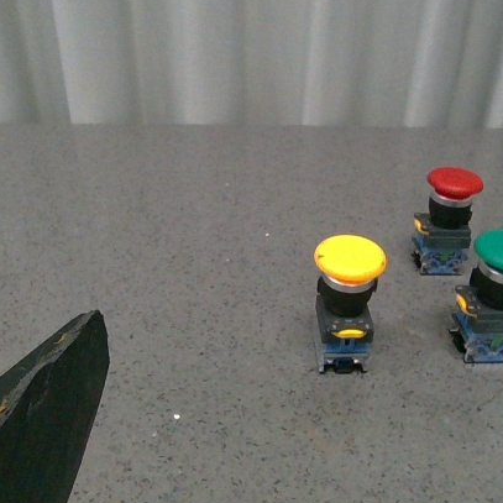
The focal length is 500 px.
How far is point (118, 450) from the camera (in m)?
0.24
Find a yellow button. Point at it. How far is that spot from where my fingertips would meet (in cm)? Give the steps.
Where the fingertips would meet: pixel (298, 322), depth ~ 10.2 cm
Yellow button: pixel (347, 257), depth ~ 26.4 cm
Forward = object depth - fingertip depth = 26.4 - 10.2 = 16.2 cm
Right of the fingertips ~ 4.1 cm
Down from the fingertips ~ 0.0 cm
Straight-line distance = sqrt(forward**2 + right**2 + down**2) = sqrt(16.2**2 + 4.1**2 + 0.0**2) = 16.7 cm
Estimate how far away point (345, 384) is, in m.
0.28
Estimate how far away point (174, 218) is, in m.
0.45
